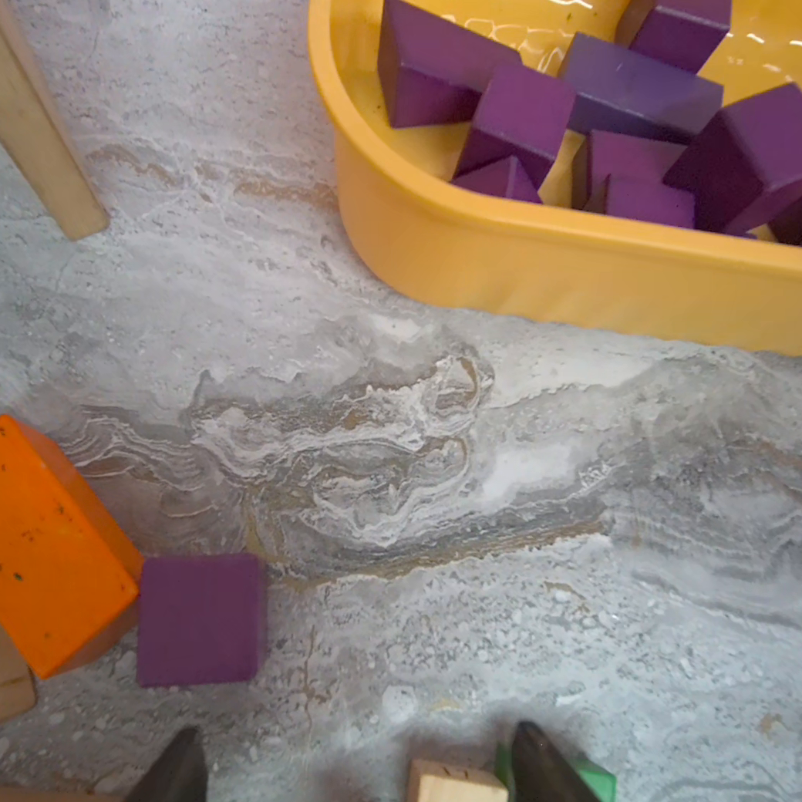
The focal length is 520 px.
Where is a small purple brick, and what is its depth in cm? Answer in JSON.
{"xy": [641, 98], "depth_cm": 19.3}
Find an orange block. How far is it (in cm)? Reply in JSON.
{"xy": [45, 554], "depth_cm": 13.0}
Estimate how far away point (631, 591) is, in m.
0.171
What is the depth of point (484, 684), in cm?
16.1
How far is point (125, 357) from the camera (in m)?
0.173
